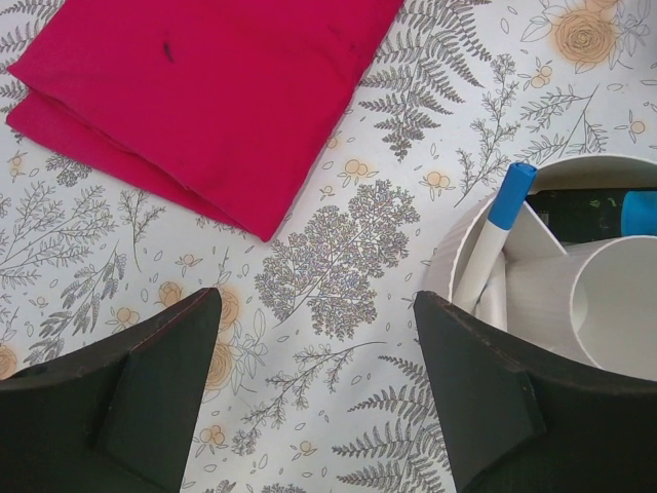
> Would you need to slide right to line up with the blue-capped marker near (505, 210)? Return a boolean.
true
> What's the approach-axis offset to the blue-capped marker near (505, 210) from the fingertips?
5.5 cm
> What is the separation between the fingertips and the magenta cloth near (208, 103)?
19.8 cm
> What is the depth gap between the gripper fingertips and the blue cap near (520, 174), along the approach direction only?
5.9 cm
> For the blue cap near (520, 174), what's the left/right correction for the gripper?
right by 9.0 cm
